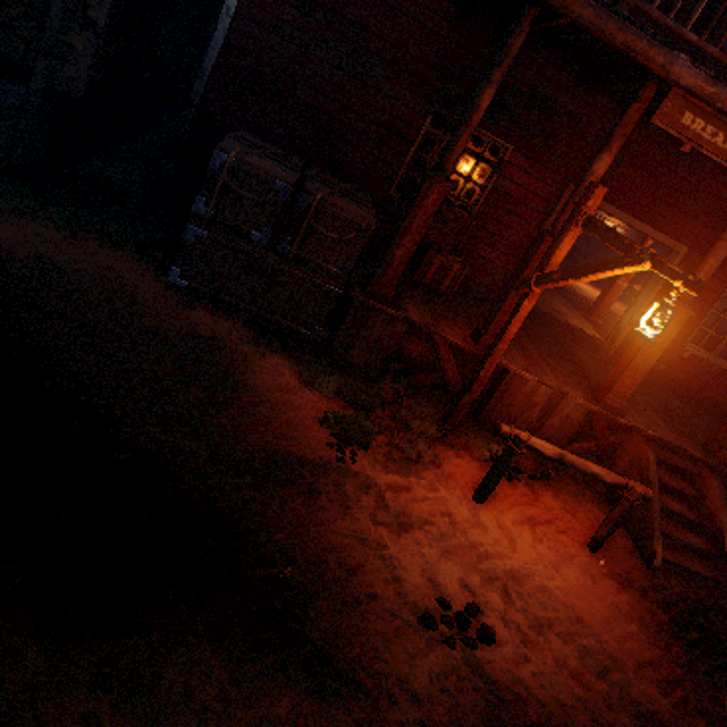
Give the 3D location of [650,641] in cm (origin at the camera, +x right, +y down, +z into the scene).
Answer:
(278, 268, 616)

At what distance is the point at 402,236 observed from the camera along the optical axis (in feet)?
25.0

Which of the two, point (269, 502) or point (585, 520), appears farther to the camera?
point (585, 520)

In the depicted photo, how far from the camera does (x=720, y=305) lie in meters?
11.3

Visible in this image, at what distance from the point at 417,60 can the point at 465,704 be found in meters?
8.45

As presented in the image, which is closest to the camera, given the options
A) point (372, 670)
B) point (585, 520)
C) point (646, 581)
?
point (372, 670)

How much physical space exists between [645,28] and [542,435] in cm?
499

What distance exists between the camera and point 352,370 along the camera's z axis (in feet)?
27.2

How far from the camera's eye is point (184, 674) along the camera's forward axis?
358 centimetres

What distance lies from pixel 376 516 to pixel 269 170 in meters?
4.20

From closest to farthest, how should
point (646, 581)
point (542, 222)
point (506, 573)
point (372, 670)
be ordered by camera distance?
point (372, 670), point (506, 573), point (646, 581), point (542, 222)

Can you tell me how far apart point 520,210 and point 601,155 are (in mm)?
2960

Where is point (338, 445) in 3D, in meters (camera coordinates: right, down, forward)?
(-0.25, 0.83, 6.46)

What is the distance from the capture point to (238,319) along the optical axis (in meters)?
7.90

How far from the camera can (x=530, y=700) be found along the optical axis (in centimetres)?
470

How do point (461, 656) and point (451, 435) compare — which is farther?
point (451, 435)

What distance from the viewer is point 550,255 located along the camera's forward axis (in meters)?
6.94

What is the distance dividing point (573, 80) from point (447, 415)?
5653 millimetres

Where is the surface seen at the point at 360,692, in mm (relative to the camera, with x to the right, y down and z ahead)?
(-18, 2085, 4039)

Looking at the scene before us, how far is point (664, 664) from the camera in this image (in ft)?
19.4

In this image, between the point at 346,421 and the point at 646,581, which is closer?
the point at 346,421

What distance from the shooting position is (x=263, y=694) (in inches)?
145

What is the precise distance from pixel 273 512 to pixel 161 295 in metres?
3.54
